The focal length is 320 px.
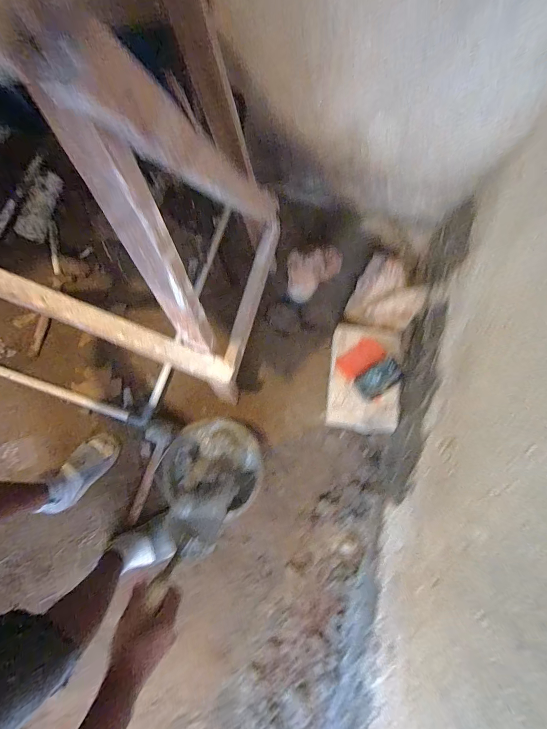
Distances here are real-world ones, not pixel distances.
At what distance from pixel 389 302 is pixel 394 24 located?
24.87 inches

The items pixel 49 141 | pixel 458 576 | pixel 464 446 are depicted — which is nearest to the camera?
pixel 458 576

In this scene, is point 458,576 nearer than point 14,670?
No

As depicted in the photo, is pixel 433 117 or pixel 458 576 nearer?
pixel 458 576

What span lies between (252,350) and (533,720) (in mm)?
911

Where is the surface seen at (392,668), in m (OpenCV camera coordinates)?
(0.240, 0.619, 0.657)

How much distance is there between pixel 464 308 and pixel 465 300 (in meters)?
0.02

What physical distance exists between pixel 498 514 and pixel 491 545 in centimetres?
4.8

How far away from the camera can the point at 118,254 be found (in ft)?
3.86

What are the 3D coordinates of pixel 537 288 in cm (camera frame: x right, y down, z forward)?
(47.0, -13.6, 58.4)

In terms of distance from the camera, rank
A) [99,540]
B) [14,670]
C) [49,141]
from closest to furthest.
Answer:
[14,670] → [99,540] → [49,141]

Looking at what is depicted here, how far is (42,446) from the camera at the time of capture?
3.234 ft

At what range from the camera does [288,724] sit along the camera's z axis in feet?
2.76

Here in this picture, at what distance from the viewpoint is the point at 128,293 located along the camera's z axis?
3.697 ft

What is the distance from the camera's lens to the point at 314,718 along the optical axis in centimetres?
85.3

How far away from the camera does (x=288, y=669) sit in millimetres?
877

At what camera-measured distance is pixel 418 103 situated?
2.614 feet

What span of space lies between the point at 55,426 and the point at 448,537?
3.606ft

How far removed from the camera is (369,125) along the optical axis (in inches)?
34.16

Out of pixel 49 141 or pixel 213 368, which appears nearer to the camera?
pixel 213 368

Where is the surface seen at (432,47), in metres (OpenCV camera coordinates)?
(0.338, -0.674, 0.691)

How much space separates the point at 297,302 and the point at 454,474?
0.66 metres

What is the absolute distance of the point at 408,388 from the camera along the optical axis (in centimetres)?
95.7
